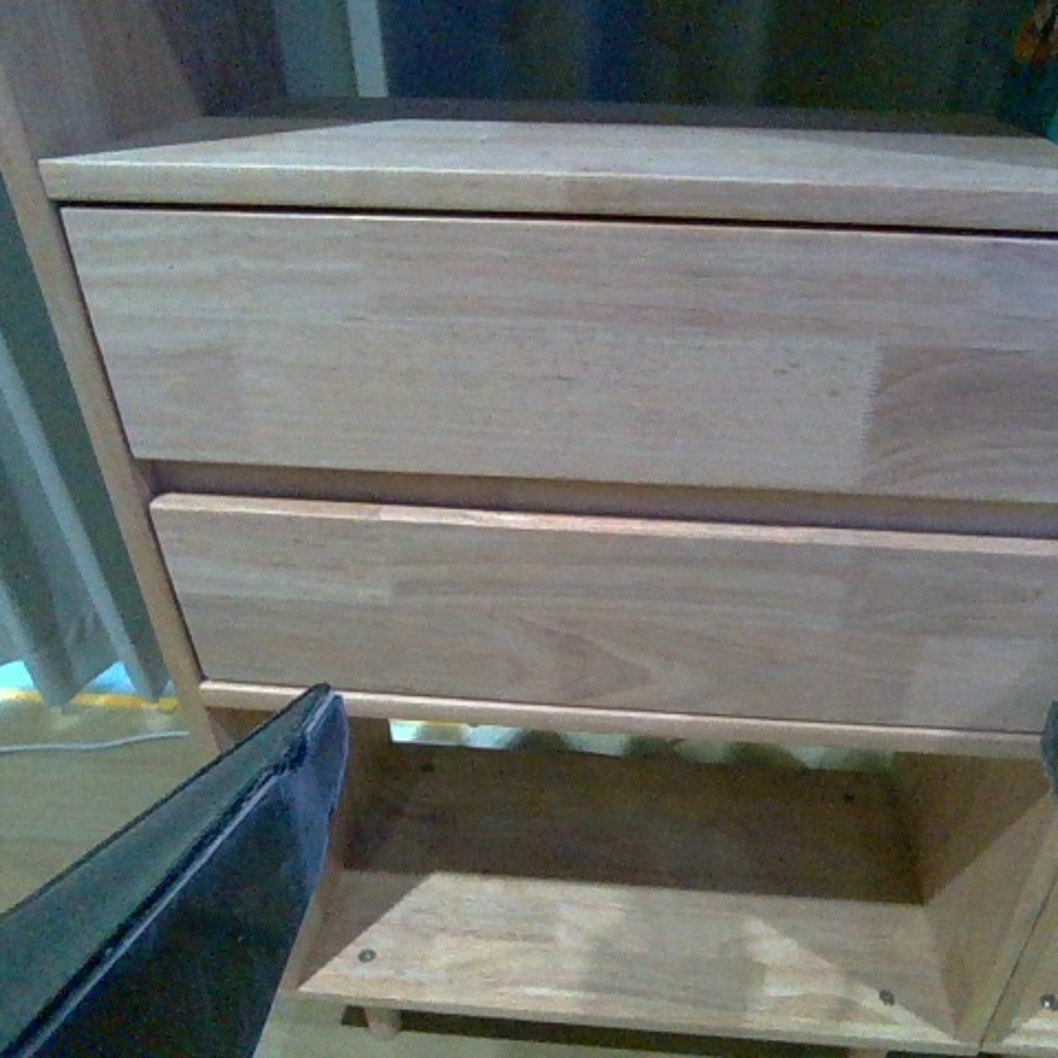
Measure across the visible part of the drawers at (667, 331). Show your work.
Actual size ≈ 12.6 cm
Edges: (662, 483), (672, 228)
Size in pixels = √((672 − 662)² + (483 − 228)²) = 255 px
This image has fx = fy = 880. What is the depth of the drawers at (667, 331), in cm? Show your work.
Distance from the camera = focal length × actual size / size in pixels = 880 × 12.6 / 255 = 43.5 cm
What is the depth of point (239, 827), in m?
0.077
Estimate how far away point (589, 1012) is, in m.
0.718
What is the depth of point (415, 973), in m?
0.744
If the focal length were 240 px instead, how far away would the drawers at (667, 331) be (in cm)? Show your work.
Distance from the camera = focal length × actual size / size in pixels = 240 × 12.6 / 255 = 11.9 cm
